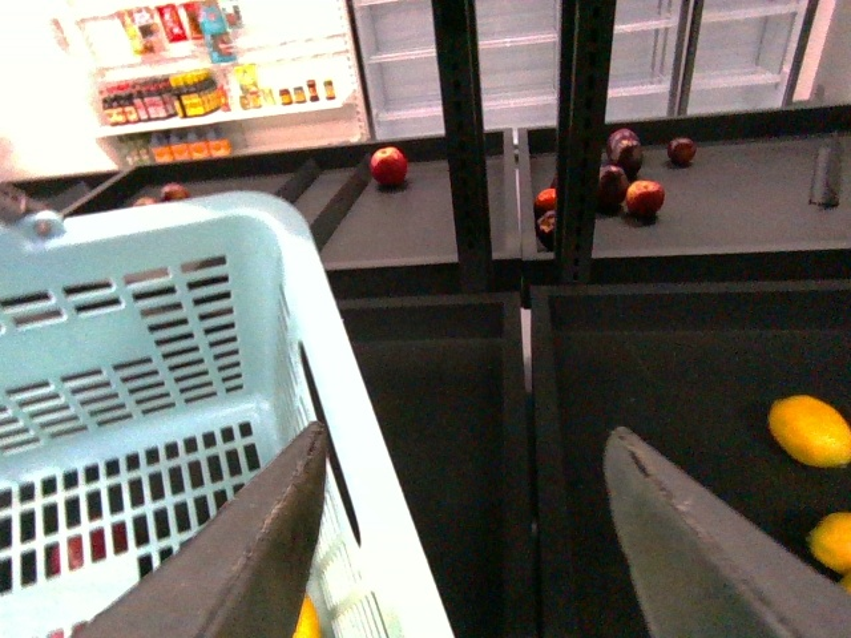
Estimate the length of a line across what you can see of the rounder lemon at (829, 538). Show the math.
True size ≈ 4.7 cm
Endpoints: (829, 515), (829, 568)
Size in the image = 568 - 515 = 53 px
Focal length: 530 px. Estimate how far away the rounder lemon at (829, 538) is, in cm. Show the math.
Distance from the camera = focal length · true size / size in the image = 530 · 4.7 / 53 = 47.0 cm
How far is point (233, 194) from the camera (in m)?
0.300
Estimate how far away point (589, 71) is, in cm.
64.8
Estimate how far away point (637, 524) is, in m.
0.087
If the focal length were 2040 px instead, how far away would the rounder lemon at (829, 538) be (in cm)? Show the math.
Distance from the camera = focal length · true size / size in the image = 2040 · 4.7 / 53 = 180.9 cm
